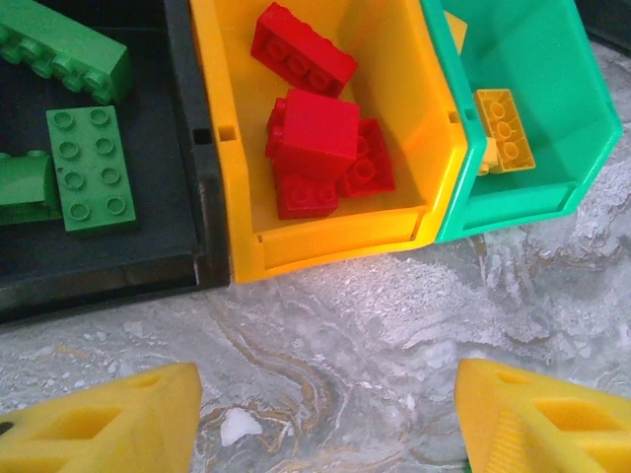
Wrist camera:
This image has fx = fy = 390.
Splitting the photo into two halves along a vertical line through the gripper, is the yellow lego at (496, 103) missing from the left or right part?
left
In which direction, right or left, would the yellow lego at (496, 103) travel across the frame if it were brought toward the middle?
left
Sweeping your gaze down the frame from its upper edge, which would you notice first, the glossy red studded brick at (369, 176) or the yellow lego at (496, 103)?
the yellow lego
